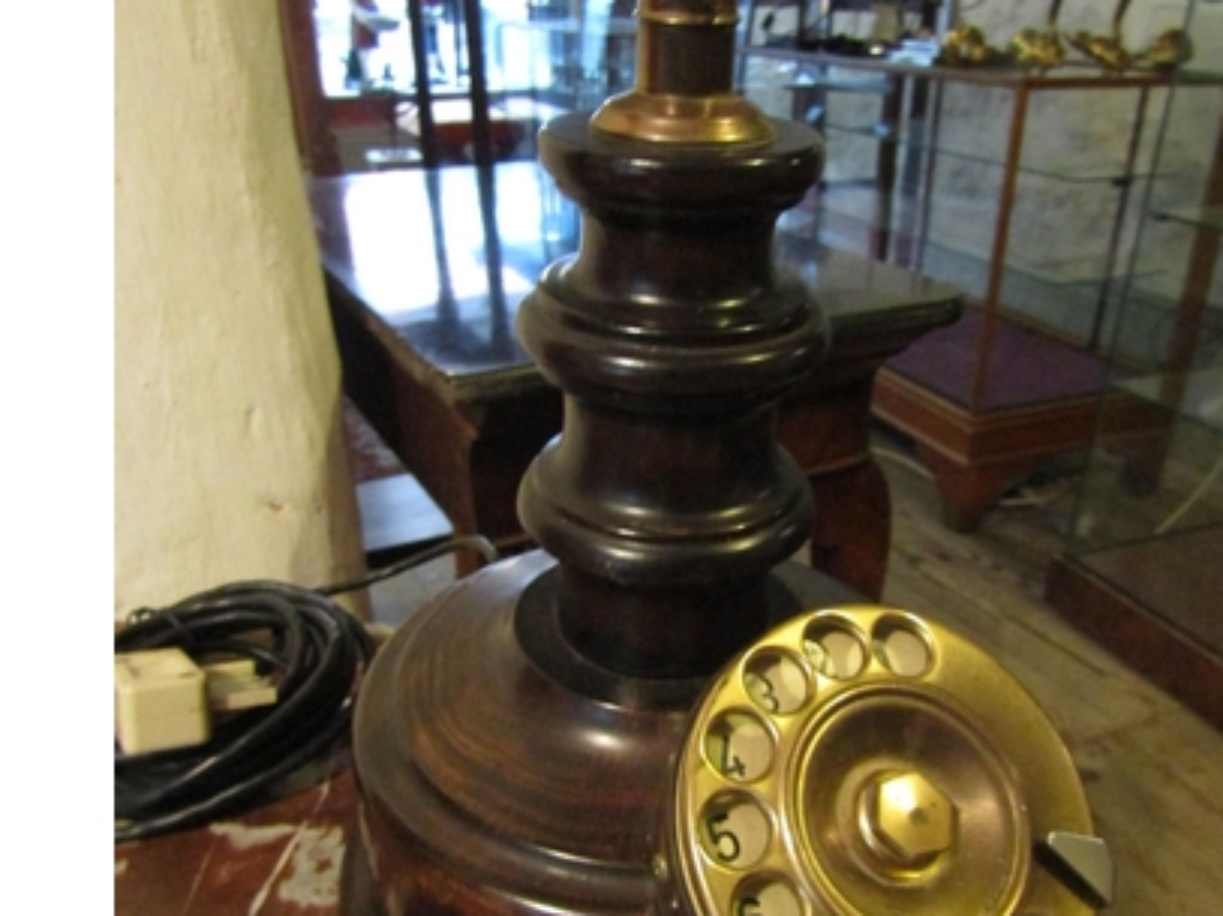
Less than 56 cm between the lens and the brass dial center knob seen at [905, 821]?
Yep
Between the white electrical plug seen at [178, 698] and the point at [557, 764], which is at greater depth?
The white electrical plug seen at [178, 698]
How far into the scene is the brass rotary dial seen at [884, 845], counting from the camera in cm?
28.2 cm
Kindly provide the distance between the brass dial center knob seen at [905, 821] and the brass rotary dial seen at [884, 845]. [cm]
0.6 cm
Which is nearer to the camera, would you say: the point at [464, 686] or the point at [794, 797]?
The point at [794, 797]
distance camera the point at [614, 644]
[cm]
32.4 cm
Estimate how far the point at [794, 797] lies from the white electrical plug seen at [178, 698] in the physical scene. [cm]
18.4 cm
